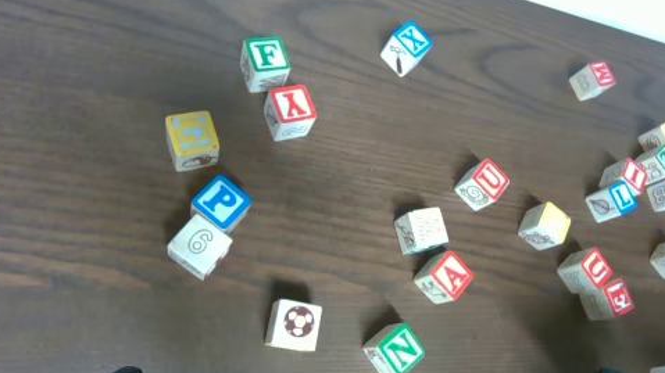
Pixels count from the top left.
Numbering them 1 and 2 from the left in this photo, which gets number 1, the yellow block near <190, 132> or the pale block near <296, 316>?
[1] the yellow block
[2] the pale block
1
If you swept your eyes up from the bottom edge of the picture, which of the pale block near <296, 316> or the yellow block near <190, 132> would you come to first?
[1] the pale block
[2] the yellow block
1
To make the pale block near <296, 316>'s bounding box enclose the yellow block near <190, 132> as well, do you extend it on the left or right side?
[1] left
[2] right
1
